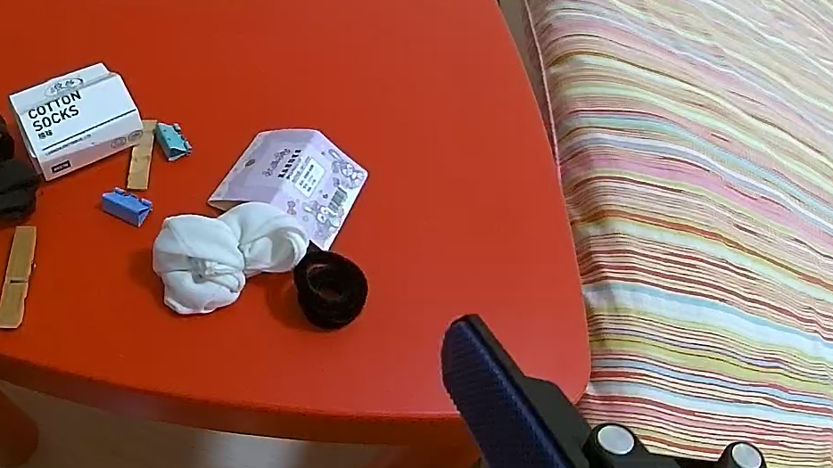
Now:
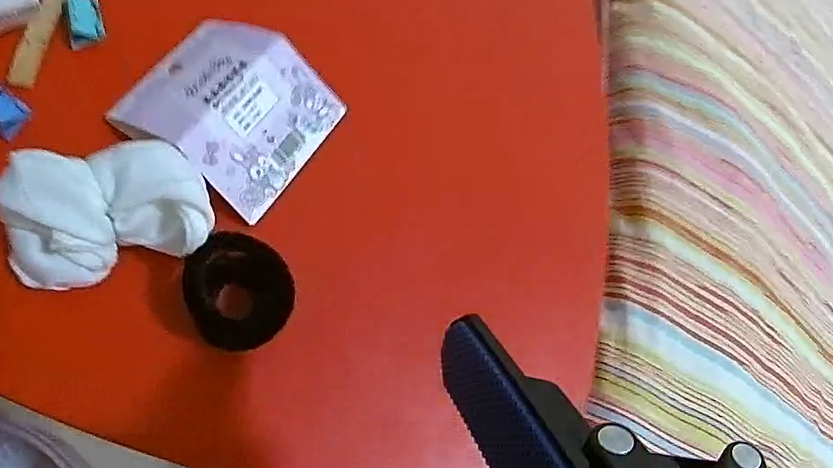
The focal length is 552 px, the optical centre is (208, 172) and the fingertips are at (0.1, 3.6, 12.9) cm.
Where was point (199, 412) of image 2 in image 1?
[318, 375]
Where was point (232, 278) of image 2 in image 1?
[323, 282]
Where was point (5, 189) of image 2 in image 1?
[165, 241]
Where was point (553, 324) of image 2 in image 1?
[545, 311]
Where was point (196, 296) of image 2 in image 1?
[307, 291]
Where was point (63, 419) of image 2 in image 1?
[221, 403]
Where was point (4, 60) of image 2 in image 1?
[121, 172]
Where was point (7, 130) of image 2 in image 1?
[138, 218]
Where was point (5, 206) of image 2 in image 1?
[167, 252]
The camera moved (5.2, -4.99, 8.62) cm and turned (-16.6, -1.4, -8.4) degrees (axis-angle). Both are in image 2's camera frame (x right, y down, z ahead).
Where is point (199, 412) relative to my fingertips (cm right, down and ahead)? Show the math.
Same point in image 1: (318, 375)
Lens distortion: small
Without the rotation = (318, 375) rotated by (16.6, 1.4, 8.4) degrees = (307, 221)
Disparity in y = 221 - 412 = -191 px
Pixels from centre = 221 - 172 = 49 px
Depth = (focal length × move down - pixels from centre × move ahead) / disparity = (552 × (-4.99) - 49 × 8.62) / (-191) = (-2754.48 - 422.38) / (-191) = -3176.86 / (-191) = 16.6 cm
Right of the camera ≈ -0.3 cm
Down from the camera ≈ 7.8 cm
From the fingertips = (right, down, depth) - fingertips = (-0.3, 7.8, 16.6) - (0.1, 3.6, 12.9) = (-0.4, 4.2, 3.7) cm
Is that point where the fingertips would close? no
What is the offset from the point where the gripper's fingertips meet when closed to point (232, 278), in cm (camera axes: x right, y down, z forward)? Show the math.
Same point in image 1: (323, 282)
Lens distortion: small
Without the rotation = (323, 282) rotated by (16.6, 1.4, 8.4) degrees = (329, 138)
Disparity in y = 138 - 278 = -140 px
Pixels from centre = 138 - 172 = -34 px
Depth = (focal length × move down - pixels from centre × move ahead) / disparity = (552 × (-4.99) - (-34) × 8.62) / (-140) = (-2754.48 - (-293.08)) / (-140) = -2461.4 / (-140) = 17.6 cm
Right of the camera = (x - centre x) × depth / focal length = (232 - 208) × 17.6 / 552 = 0.8 cm
Down from the camera = (y - centre y) × depth / focal length = (278 - 172) × 17.6 / 552 = 3.4 cm
From the fingertips = (right, down, depth) - fingertips = (0.8, 3.4, 17.6) - (0.1, 3.6, 12.9) = (0.7, -0.2, 4.7) cm
Is that point where the fingertips would close? no
